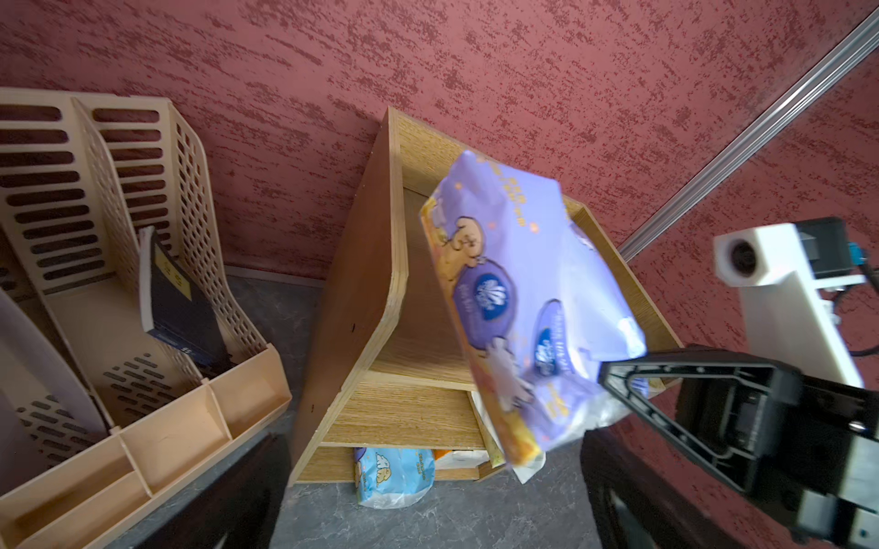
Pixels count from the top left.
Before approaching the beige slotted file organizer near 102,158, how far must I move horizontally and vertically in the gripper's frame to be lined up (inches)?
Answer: left 13.4in / up 1.7in
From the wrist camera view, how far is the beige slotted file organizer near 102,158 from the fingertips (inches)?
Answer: about 17.1in
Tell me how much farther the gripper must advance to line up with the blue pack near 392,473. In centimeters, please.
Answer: about 20.5cm
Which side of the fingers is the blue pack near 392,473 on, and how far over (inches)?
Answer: left 2.5in
